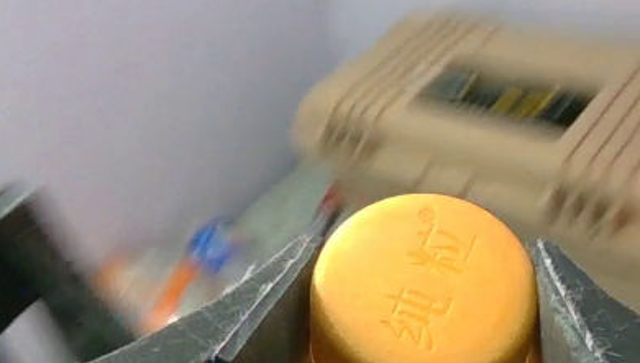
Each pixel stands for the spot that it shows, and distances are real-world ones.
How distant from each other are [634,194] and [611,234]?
0.123 feet

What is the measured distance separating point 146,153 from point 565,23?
1.708 ft

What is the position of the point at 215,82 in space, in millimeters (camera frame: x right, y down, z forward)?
(-129, -127, 953)

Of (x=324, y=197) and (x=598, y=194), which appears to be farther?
(x=324, y=197)

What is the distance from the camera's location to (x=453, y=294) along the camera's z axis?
0.118 metres

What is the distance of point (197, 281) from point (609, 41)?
50.8 centimetres

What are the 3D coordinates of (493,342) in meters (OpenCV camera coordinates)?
(0.028, 0.026, 0.112)

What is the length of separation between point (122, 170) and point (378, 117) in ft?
1.165

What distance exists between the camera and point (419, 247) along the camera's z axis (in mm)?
124

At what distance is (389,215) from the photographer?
0.129 meters

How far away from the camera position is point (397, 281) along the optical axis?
12.1 centimetres

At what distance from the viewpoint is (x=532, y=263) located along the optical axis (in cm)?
12.2

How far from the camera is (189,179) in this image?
3.155ft

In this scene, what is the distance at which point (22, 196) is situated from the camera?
0.311 metres

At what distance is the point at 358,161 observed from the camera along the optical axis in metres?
0.705

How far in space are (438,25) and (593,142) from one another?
0.920 feet

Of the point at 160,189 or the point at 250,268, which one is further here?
the point at 160,189

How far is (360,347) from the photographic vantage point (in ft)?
0.380

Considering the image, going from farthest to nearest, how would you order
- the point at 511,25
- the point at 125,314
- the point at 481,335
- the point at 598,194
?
the point at 511,25 > the point at 598,194 > the point at 125,314 > the point at 481,335

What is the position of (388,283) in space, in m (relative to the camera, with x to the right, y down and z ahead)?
(0.012, 0.017, 0.121)

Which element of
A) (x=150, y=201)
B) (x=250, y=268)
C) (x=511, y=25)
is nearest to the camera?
(x=511, y=25)

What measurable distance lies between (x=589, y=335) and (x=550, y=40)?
0.658 metres

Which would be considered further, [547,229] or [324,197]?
[324,197]
